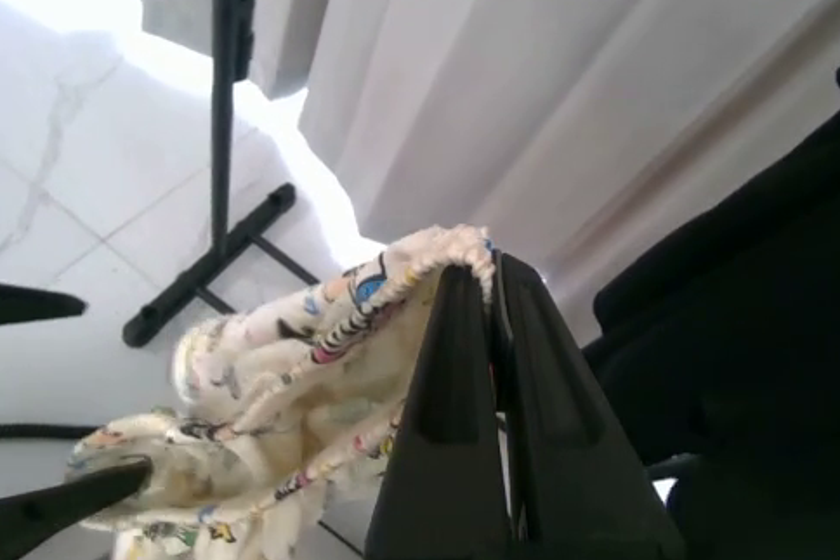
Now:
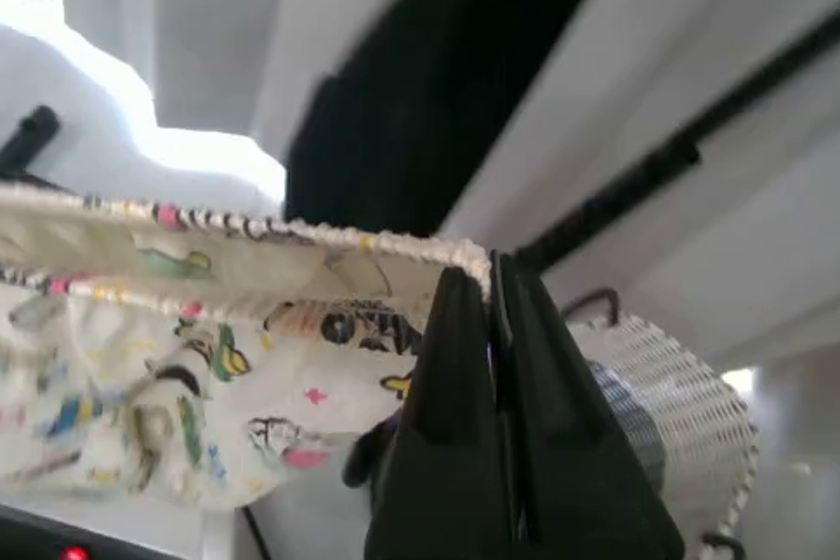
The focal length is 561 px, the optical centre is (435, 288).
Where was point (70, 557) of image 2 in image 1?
out of view
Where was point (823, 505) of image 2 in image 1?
out of view
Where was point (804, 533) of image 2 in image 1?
out of view
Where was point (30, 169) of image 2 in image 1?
[265, 234]
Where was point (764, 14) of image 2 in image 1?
out of view
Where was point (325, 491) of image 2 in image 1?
out of view
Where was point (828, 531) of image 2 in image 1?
out of view
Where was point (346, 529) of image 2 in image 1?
out of view
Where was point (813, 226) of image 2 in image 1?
out of view
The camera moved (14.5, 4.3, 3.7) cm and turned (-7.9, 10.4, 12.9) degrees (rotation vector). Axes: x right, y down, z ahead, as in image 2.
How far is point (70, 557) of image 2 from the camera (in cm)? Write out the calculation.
In image 1: out of view, so can't triangulate
Depth by eye ≈ 55.5 cm
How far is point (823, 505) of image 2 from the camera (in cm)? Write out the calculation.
In image 1: out of view, so can't triangulate
Depth by eye ≈ 112.8 cm
